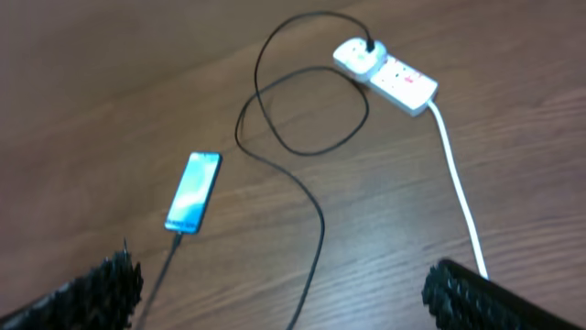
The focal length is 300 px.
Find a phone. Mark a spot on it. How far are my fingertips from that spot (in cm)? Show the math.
Where the fingertips would meet: pixel (289, 273), depth ≈ 9.5 cm
Phone: pixel (200, 174), depth ≈ 57.5 cm
Ahead = object depth - fingertip depth = 57.5 - 9.5 = 48.0 cm
Right of the fingertips ≈ -17.4 cm
Down from the fingertips ≈ -1.4 cm
Distance = √(ahead² + right² + down²) = √(48.0² + (-17.4)² + (-1.4)²) = 51.1 cm
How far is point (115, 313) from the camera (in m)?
0.081
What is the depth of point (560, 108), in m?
0.422
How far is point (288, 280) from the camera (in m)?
0.440
